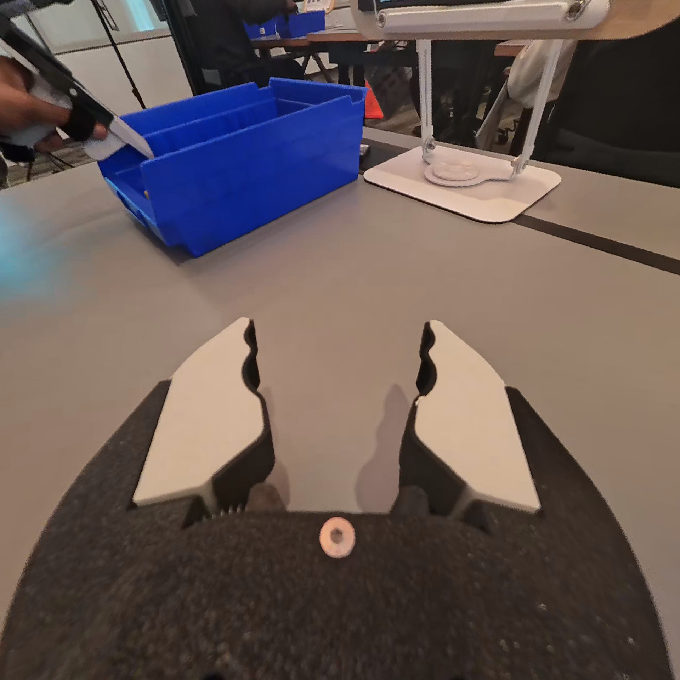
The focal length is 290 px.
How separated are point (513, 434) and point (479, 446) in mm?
11

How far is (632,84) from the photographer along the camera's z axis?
2.309 ft

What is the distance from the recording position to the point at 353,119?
35.5 centimetres

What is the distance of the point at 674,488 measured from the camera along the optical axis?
5.89 inches

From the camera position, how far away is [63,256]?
0.352 meters

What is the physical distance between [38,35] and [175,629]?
539.0 cm

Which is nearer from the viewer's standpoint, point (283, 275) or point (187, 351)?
point (187, 351)

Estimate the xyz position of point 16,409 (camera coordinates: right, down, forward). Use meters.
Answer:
(-0.243, 0.052, 0.215)

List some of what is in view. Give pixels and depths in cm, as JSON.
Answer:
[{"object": "black strip", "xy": [603, 243], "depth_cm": 28.2}, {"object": "grey table", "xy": [331, 265], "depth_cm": 29.7}]

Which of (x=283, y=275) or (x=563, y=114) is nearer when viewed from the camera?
(x=283, y=275)

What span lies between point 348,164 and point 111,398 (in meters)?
0.385

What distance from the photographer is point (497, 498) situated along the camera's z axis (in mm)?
60

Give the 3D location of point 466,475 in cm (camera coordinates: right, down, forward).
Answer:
(2.8, 3.0, 6.3)

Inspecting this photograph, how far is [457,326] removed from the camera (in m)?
0.232

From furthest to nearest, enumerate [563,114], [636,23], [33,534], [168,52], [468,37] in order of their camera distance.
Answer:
[168,52] > [563,114] > [468,37] > [636,23] > [33,534]

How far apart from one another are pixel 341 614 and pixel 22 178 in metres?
4.531

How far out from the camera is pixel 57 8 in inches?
120.10

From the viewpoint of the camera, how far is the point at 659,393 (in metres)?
0.182
